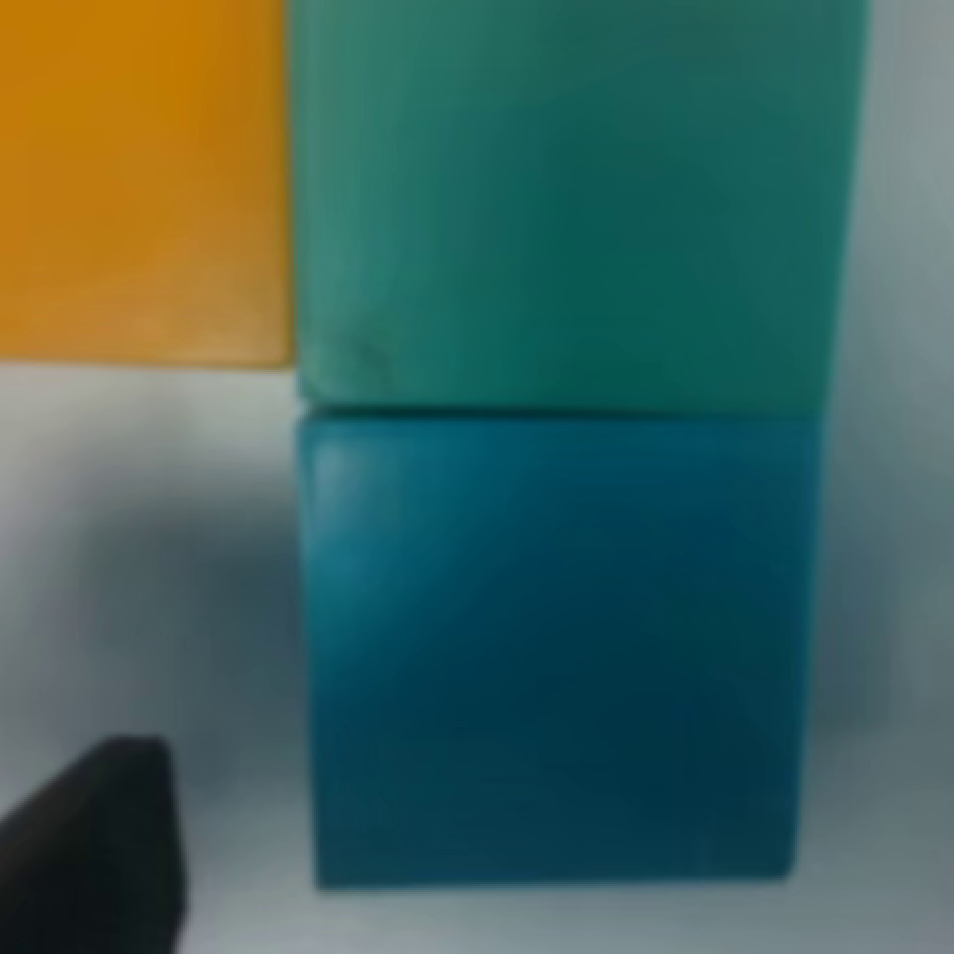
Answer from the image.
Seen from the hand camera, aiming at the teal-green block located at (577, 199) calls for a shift up.
